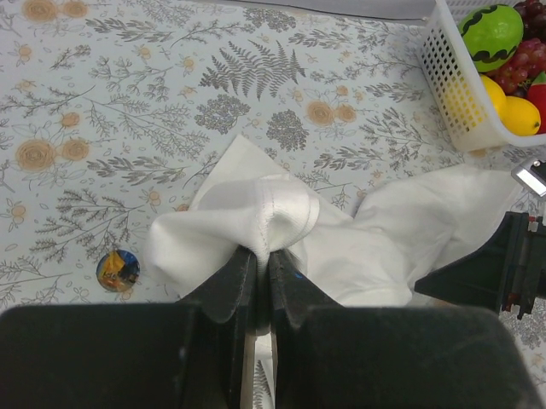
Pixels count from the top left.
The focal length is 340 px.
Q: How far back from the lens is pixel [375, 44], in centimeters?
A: 53.8 cm
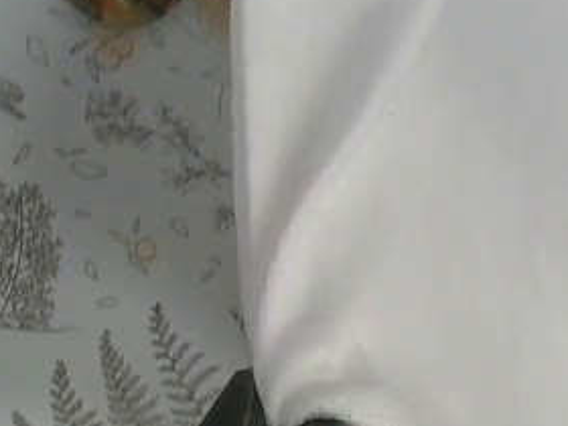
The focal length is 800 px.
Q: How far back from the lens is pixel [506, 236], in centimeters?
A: 30.4 cm
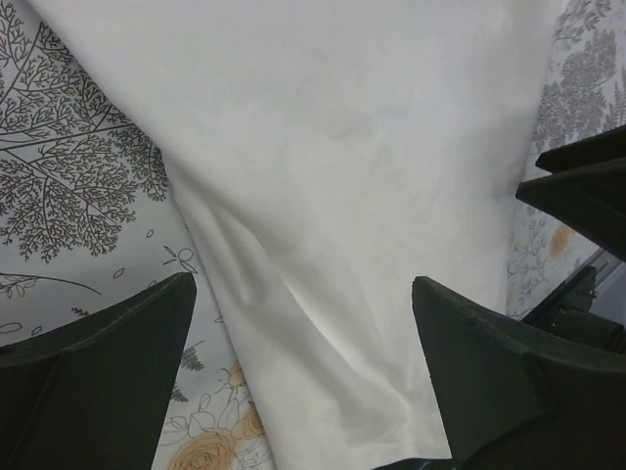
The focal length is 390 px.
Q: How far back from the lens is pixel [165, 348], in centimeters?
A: 12.0 cm
